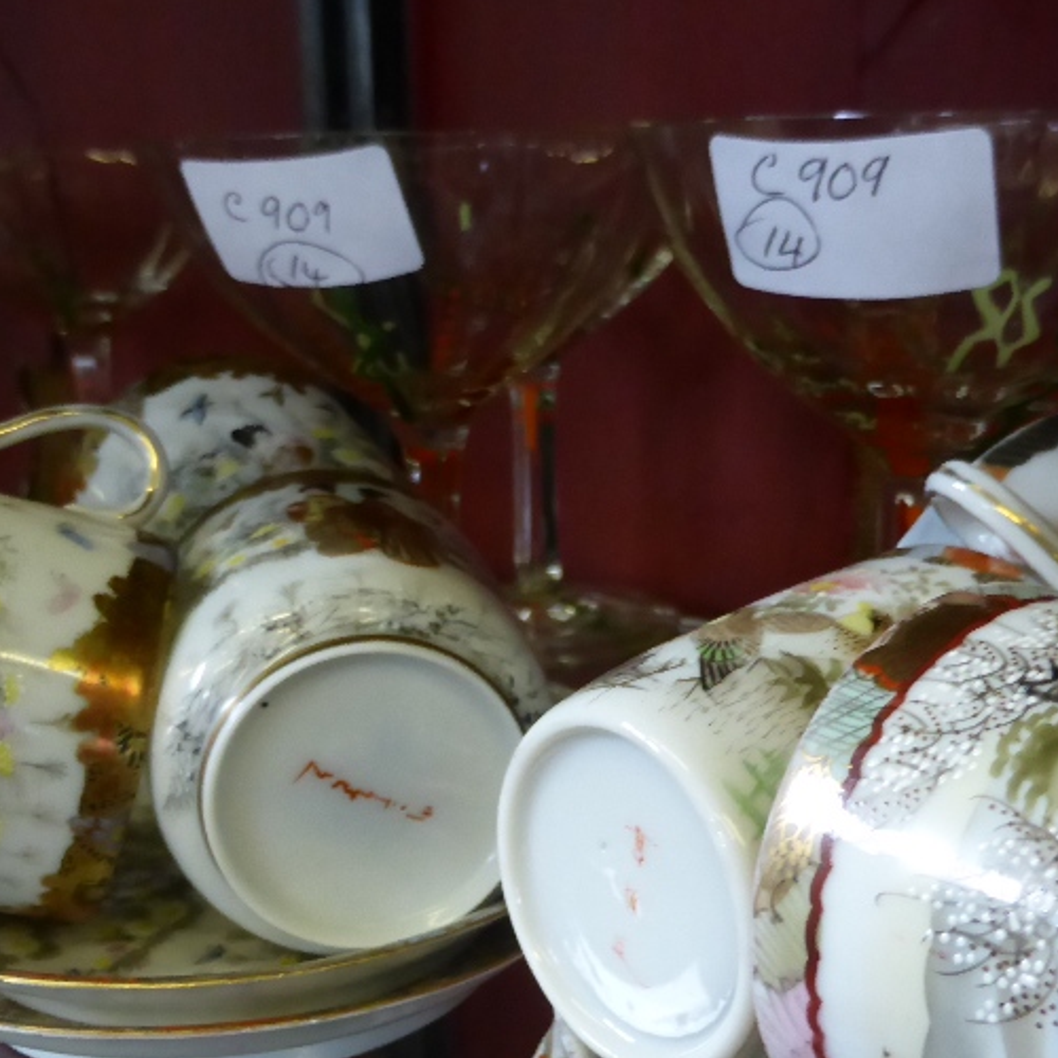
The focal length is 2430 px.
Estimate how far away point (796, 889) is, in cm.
28.7
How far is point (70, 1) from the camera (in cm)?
57.5
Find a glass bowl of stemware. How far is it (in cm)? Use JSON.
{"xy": [980, 250], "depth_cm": 37.0}
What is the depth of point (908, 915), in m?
0.278
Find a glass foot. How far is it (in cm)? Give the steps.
Location: (591, 629)
Opposite edges: (521, 629), (701, 623)
Span in pixels = sqrt((701 - 521)^2 + (629 - 623)^2) = 180 px
Actual span ≈ 3.7 cm
Distance from the camera = focal length * actual span / span in pixels = 2430 * 3.7 / 180 = 50.0 cm
